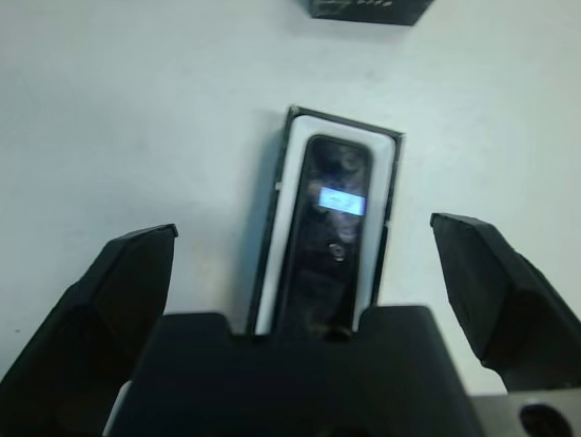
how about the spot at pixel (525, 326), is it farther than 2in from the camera Yes
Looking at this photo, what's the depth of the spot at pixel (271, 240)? Seen from the camera, the spot at pixel (271, 240) lies at a depth of 11.9cm.
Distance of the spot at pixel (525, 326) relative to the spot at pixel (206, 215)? Taking depth into account, the spot at pixel (206, 215) and the spot at pixel (525, 326) are 11.5cm apart.
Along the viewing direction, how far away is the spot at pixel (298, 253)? Seen from the camera, the spot at pixel (298, 253) lies at a depth of 12.0cm.
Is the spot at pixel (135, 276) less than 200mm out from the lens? Yes
